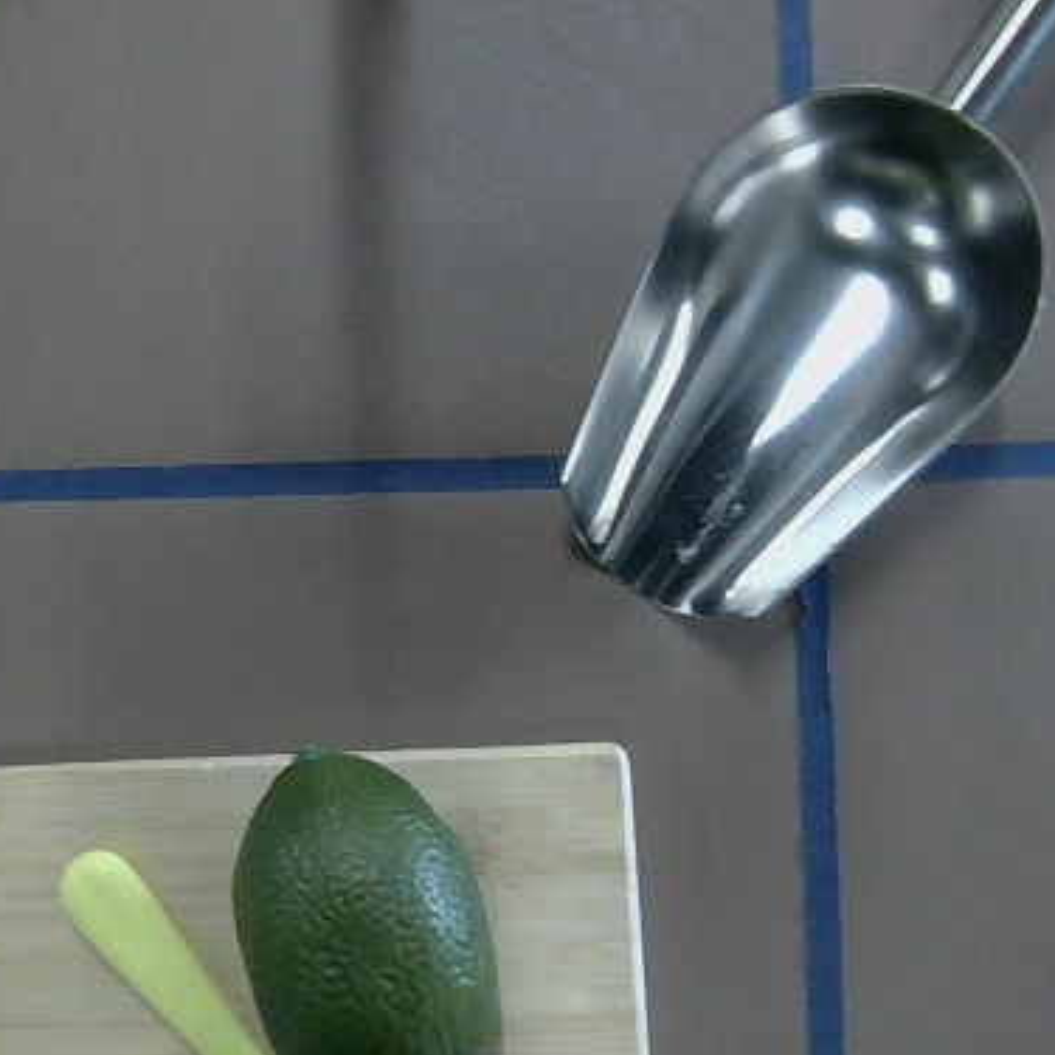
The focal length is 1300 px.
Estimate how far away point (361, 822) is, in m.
0.321
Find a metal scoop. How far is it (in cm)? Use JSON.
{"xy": [834, 313], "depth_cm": 35.6}
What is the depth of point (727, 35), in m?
0.392
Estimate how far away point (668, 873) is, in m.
0.376
